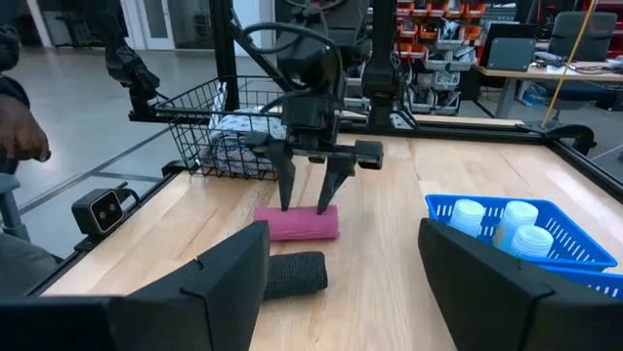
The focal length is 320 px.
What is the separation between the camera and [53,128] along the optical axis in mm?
3108

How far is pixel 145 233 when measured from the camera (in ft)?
1.363

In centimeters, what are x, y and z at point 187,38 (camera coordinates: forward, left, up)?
(514.8, 201.9, 223.3)

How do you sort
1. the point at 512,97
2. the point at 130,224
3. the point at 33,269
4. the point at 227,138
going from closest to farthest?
the point at 130,224
the point at 227,138
the point at 33,269
the point at 512,97

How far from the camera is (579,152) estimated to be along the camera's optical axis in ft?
2.235

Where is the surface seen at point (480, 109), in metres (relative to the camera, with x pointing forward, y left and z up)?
(3.263, -1.757, 0.689)

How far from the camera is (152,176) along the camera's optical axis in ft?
7.556

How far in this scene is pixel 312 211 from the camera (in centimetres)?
40.3

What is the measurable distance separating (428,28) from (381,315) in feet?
7.010

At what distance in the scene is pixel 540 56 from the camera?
222.4cm

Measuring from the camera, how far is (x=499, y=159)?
2.057 ft

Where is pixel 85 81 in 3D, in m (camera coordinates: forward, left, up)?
(4.603, 3.315, 1.374)

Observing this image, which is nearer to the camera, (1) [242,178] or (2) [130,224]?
(2) [130,224]

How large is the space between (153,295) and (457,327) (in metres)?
0.074

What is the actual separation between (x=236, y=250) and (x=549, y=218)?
428 mm

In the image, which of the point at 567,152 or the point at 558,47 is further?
the point at 558,47

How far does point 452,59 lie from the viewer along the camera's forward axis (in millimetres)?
2016

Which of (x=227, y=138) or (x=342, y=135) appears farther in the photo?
(x=342, y=135)

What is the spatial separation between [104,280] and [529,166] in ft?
2.319

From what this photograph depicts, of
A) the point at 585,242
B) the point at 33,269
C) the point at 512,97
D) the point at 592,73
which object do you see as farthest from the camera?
the point at 512,97

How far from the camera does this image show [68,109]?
12.018 feet

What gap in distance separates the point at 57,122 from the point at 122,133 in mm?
865

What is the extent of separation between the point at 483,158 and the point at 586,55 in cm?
264.2
